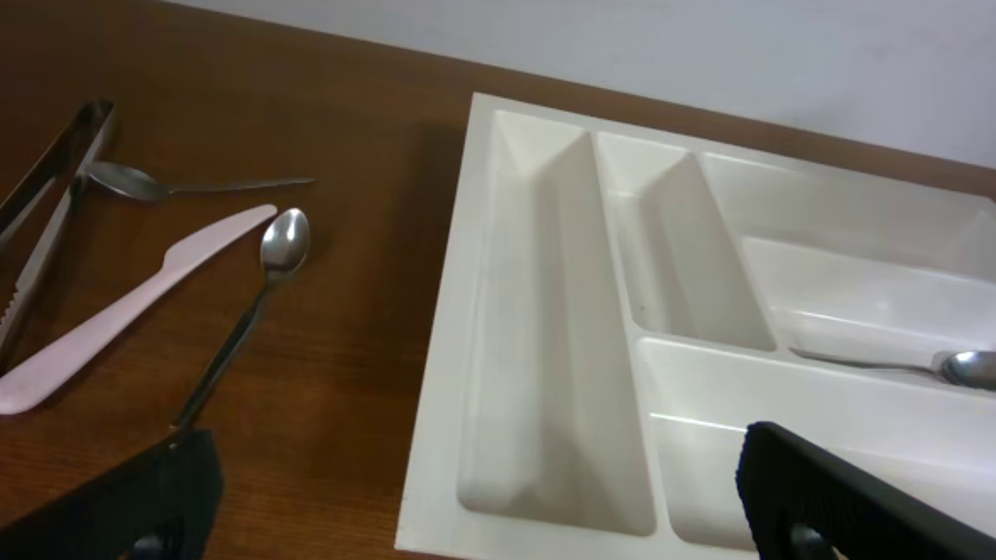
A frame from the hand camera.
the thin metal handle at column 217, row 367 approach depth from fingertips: 138 mm
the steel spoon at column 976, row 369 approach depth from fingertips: 209 mm
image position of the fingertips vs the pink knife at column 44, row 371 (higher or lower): lower
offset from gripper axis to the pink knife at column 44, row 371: 189 mm left, 74 mm down
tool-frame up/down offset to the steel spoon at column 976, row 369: 142 mm down
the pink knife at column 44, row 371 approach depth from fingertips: 118 mm
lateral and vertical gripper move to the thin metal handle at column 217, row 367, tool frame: 126 mm left, 87 mm down
